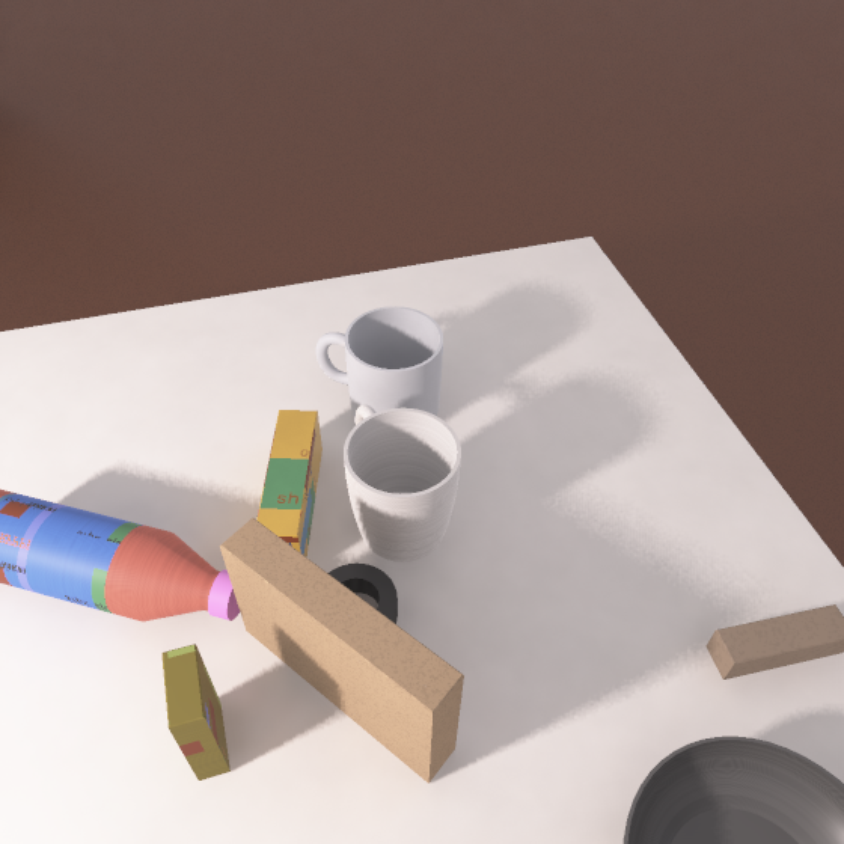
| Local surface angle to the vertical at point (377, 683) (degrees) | 0 |
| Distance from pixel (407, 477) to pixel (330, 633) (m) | 0.193 |
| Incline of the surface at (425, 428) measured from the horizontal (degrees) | 89 |
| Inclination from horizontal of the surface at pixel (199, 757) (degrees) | 90 |
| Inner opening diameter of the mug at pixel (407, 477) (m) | 0.072 |
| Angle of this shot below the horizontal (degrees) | 47 |
